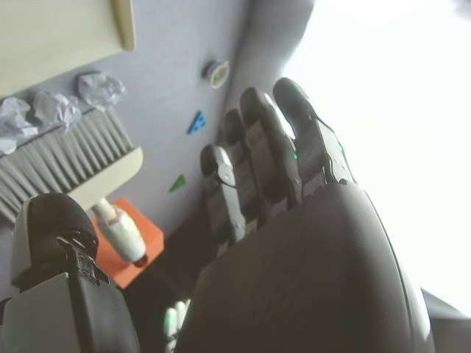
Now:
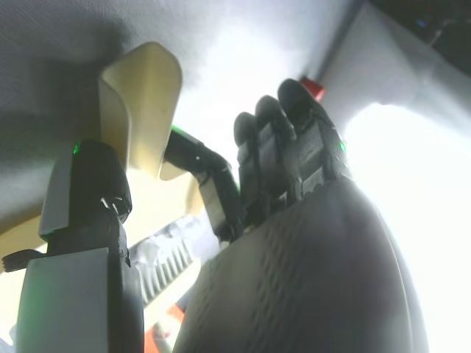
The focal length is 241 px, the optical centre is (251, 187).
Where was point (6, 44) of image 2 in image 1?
out of view
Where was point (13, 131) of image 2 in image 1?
out of view
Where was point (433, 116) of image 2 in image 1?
out of view
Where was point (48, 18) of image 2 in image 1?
out of view
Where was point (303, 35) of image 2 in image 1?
out of view
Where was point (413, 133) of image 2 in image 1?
out of view
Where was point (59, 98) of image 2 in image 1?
out of view
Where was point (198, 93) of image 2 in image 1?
out of view
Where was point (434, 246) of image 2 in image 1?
[410, 140]
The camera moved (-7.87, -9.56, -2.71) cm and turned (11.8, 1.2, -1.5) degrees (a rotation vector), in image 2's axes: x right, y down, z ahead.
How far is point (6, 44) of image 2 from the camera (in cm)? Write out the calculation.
Same point in image 1: out of view, so can't triangulate
Estimated depth ≈ 7.8 cm
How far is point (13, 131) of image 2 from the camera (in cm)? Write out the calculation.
Same point in image 1: out of view, so can't triangulate
Estimated depth ≈ 9.7 cm
